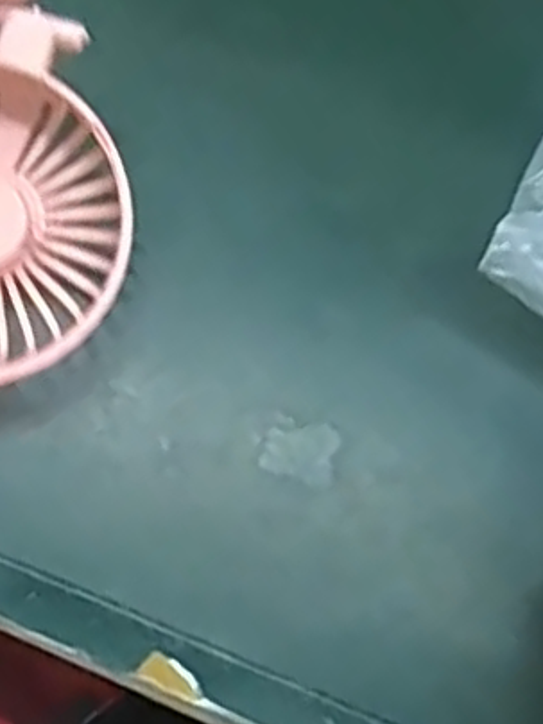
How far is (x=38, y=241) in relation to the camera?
0.30 metres

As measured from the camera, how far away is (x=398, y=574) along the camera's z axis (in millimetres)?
321

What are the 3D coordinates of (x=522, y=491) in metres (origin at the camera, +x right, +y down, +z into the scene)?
(0.078, 0.040, 0.331)

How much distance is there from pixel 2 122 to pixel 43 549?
0.414 feet

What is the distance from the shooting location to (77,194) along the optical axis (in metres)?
0.30

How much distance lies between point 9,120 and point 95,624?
14.9 cm

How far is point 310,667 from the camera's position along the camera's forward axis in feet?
1.00

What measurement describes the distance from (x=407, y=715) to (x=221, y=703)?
0.06m

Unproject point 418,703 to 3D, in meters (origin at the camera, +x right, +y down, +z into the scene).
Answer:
(0.042, 0.099, 0.310)

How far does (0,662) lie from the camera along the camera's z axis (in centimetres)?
53.5

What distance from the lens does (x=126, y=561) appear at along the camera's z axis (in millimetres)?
307

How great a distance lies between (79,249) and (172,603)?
10.7 centimetres

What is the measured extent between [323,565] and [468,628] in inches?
1.89

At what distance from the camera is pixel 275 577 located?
31.1cm

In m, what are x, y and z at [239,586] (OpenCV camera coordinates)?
(-0.010, 0.066, 0.308)

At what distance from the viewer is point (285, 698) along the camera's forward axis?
301 millimetres

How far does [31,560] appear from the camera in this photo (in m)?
0.30
